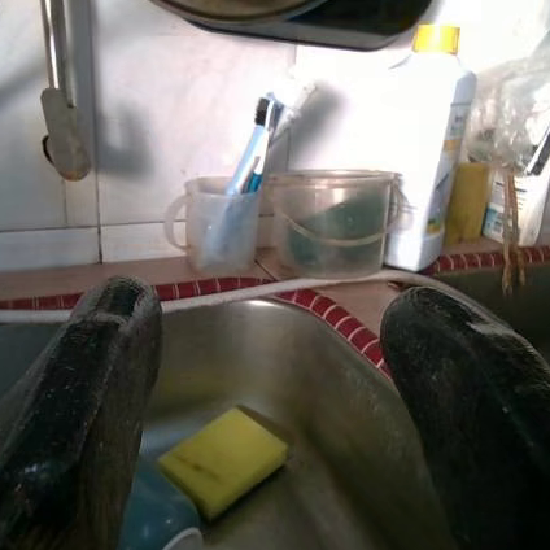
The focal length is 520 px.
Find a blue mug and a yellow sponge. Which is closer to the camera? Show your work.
Blue mug: at (161, 540), depth ≈ 33.2 cm
Yellow sponge: at (234, 453), depth ≈ 44.9 cm
Comparison: 33.2 < 44.9
Closer to the camera: blue mug
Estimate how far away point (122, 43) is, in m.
0.438
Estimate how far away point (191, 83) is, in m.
0.472
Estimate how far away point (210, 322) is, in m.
0.456
